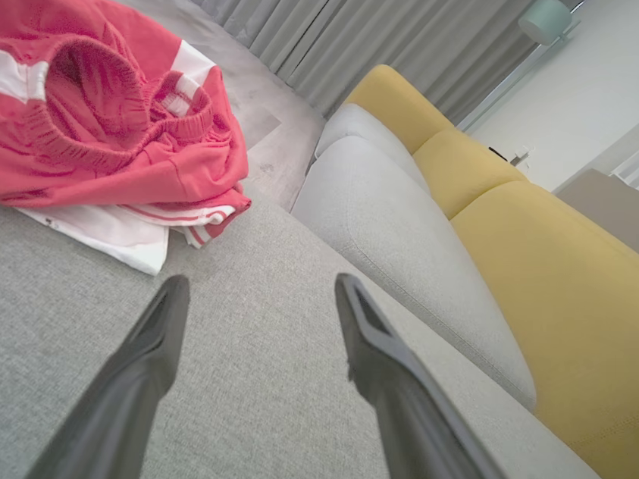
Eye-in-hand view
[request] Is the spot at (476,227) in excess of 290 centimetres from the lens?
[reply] No.
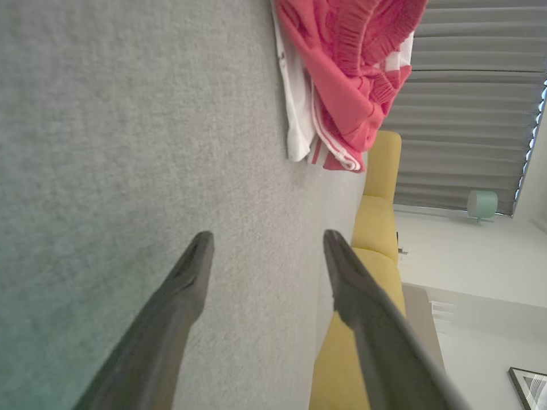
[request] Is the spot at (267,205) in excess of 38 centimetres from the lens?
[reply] No.
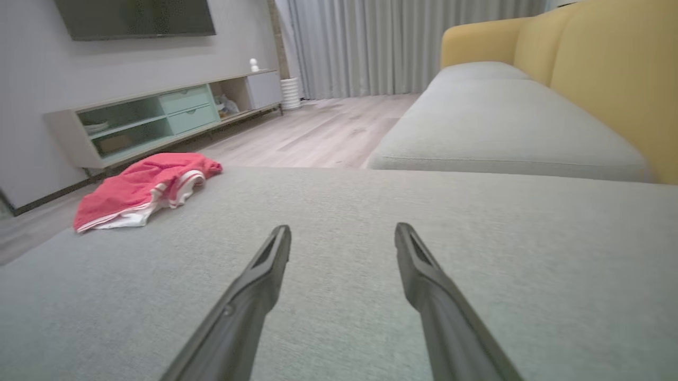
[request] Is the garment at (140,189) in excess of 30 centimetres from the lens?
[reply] Yes.
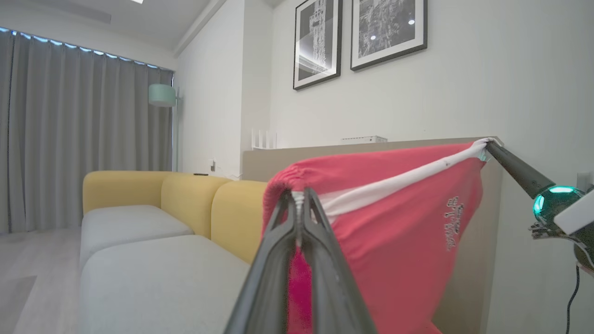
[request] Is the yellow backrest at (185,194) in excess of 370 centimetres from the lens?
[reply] No.
